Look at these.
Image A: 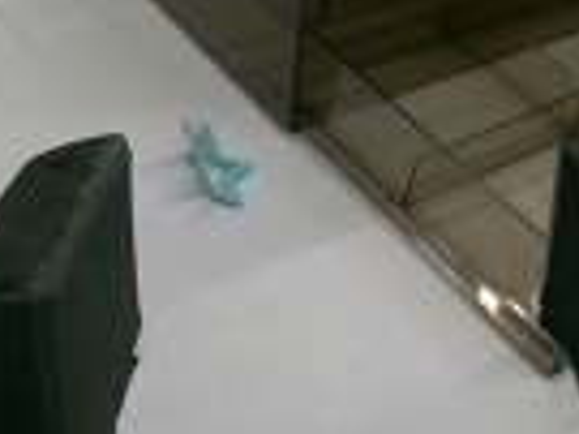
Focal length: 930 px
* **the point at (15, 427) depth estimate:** 8.0 cm
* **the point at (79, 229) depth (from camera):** 9.0 cm
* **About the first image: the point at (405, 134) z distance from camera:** 29.2 cm
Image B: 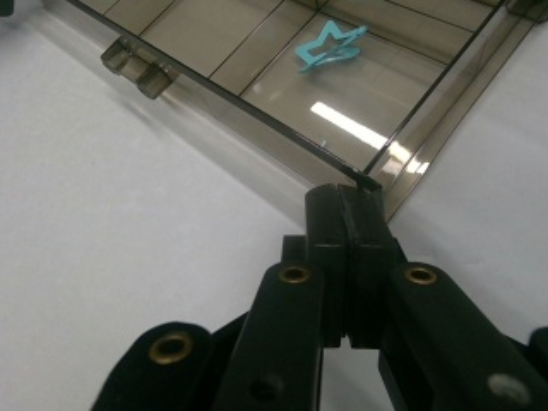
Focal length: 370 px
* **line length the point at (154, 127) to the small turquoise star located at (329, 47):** 7.9 cm
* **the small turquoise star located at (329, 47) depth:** 15.0 cm
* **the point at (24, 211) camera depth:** 15.9 cm
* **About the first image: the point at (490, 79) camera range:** 37.0 cm
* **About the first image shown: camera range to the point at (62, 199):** 9.5 cm
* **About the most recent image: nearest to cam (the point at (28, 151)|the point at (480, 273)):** The point at (480, 273)
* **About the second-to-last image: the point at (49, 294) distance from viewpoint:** 7.8 cm
